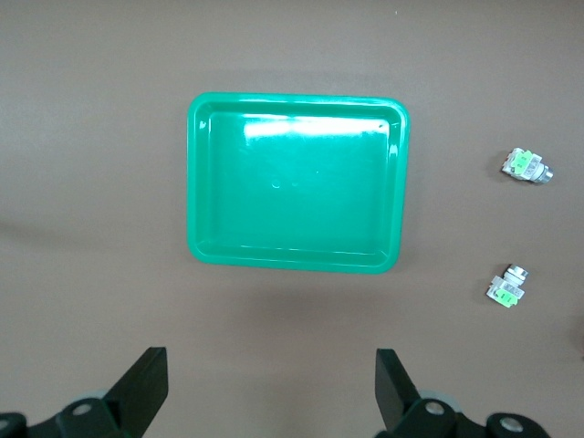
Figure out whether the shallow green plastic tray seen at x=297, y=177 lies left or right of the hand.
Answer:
Right
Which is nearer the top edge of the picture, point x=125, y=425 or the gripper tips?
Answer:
The gripper tips
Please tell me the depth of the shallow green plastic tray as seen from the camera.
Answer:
About 55.9 centimetres
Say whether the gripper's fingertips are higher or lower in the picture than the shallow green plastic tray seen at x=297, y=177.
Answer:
Lower
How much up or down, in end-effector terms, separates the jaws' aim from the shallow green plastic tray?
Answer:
Up 9.9 centimetres
